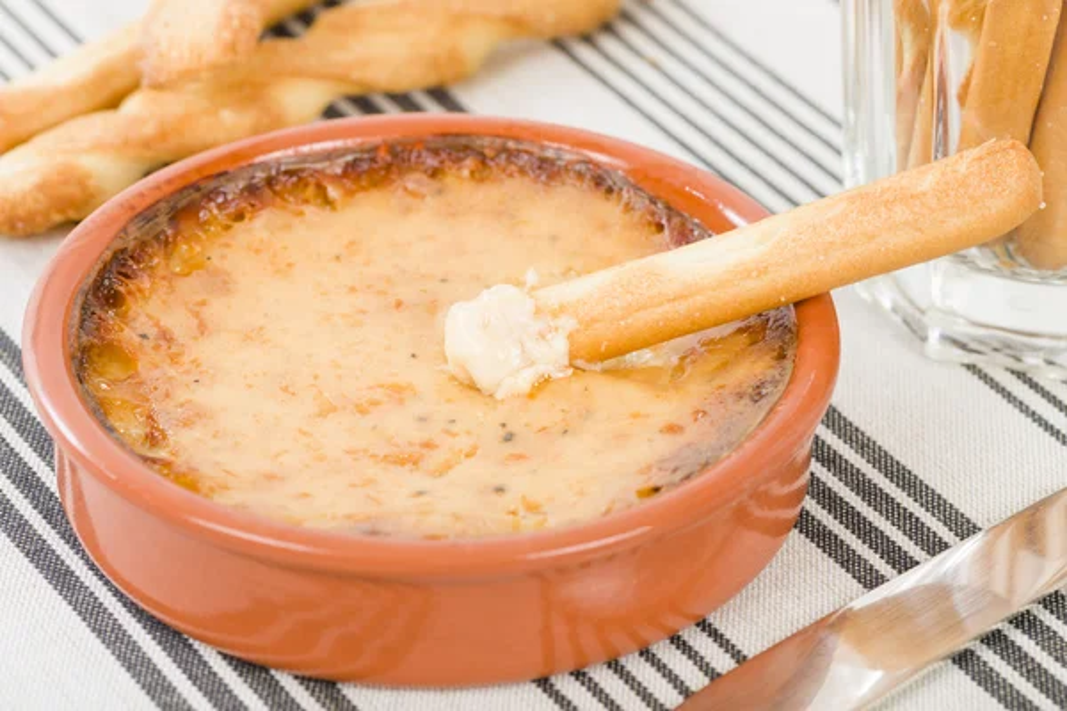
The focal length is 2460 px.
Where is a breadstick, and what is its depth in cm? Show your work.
Position in the image: (799, 251)
Endpoints: (539, 311), (1037, 176)
Size in the image = √((1037 - 539)² + (311 - 176)²) = 516 px
Actual size ≈ 9.6 cm
Distance = focal length · actual size / size in the image = 2460 · 9.6 / 516 = 45.8 cm
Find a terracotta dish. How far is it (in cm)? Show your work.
Position in the image: (422, 578)
Endpoints: (59, 471), (799, 507)
Size in the image = √((799 - 59)² + (507 - 471)²) = 741 px
Actual size ≈ 12.8 cm
Distance = focal length · actual size / size in the image = 2460 · 12.8 / 741 = 42.5 cm
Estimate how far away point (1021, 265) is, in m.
0.497
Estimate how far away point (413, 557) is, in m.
0.405
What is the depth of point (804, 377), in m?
0.447
